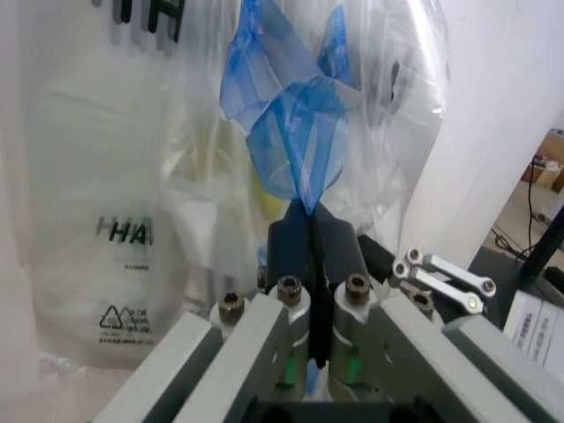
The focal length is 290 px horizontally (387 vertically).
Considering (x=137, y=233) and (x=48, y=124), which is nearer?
(x=48, y=124)

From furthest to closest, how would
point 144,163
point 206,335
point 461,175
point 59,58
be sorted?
1. point 461,175
2. point 144,163
3. point 59,58
4. point 206,335

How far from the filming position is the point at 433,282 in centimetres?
19.6

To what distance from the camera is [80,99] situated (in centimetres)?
19.1

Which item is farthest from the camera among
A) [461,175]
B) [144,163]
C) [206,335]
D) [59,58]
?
[461,175]

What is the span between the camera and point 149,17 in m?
0.19

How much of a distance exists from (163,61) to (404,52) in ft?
0.65

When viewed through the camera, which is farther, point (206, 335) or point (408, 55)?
point (408, 55)

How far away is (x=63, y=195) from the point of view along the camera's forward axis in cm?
21.1

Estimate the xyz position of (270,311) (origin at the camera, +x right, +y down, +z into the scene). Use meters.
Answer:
(-0.003, 0.019, 0.075)

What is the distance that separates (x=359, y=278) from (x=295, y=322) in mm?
23

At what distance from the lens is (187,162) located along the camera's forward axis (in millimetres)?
240

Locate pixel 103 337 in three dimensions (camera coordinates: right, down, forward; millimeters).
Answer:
(-161, 85, 256)

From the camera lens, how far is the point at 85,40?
17.9 cm

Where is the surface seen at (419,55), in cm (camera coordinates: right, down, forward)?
(12.0, -10.3, 25.0)

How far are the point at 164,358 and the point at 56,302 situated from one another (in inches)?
9.24

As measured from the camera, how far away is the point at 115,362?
10.60 inches

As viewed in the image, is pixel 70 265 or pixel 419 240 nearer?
pixel 70 265

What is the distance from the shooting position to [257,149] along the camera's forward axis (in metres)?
0.13

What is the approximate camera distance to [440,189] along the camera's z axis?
1.424 ft

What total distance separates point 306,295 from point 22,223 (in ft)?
0.75

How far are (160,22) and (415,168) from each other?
0.24m
